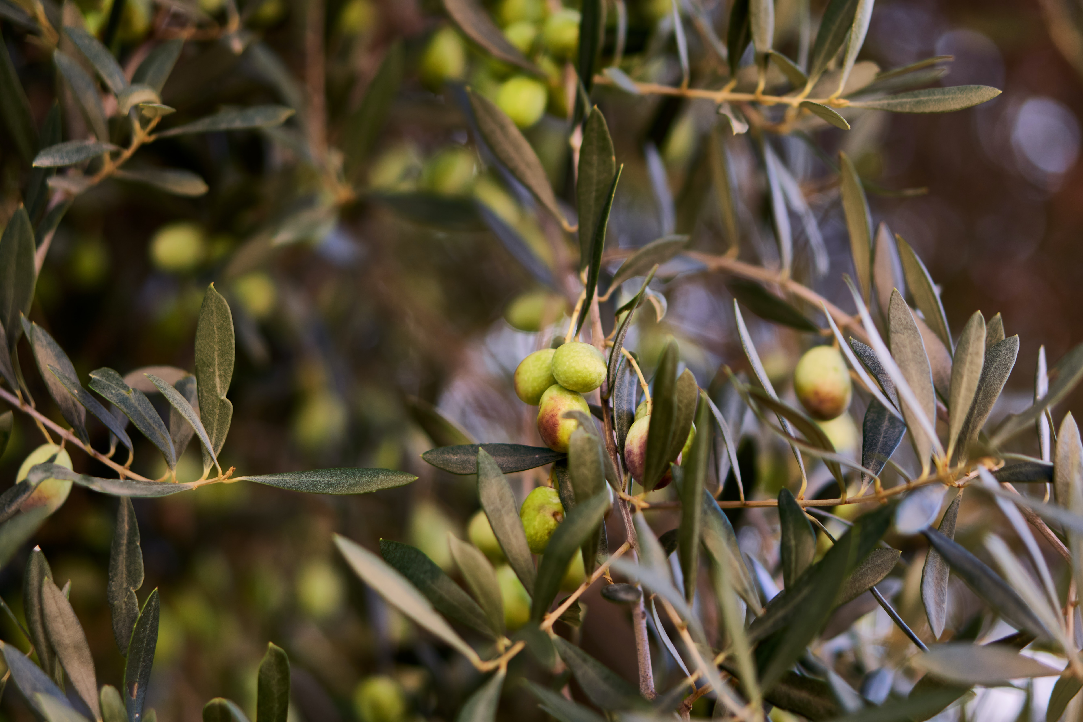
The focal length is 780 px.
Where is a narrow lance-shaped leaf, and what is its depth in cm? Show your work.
Pixel: (694, 499)
Edge pixels: (685, 599), (703, 393)
Size in the image = sqrt((703 - 685)**2 + (599 - 393)**2) = 207 px
True size ~ 5.2 cm
Distance from the camera = focal length * true size / size in the image = 780 * 5.2 / 207 = 19.6 cm
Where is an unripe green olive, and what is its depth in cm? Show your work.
Pixel: (47, 486)
Edge pixels: (48, 444), (48, 512)
Size in the image = 512 - 444 = 68 px
True size ~ 2.1 cm
Distance from the camera = focal length * true size / size in the image = 780 * 2.1 / 68 = 24.1 cm
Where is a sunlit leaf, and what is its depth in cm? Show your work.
Pixel: (400, 593)
Edge pixels: (335, 537), (475, 659)
Size in the image = sqrt((475 - 335)**2 + (659 - 537)**2) = 186 px
True size ~ 4.4 cm
Distance from the camera = focal length * true size / size in the image = 780 * 4.4 / 186 = 18.5 cm
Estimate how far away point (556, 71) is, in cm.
36.1
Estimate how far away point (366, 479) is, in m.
0.224
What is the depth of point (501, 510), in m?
0.212
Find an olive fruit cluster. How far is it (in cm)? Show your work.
Pixel: (559, 386)
Edge pixels: (543, 439), (574, 341)
Size in the image = sqrt((574 - 543)**2 + (439 - 341)**2) = 103 px
True size ~ 3.1 cm
Distance from the camera = focal length * true size / size in the image = 780 * 3.1 / 103 = 23.5 cm
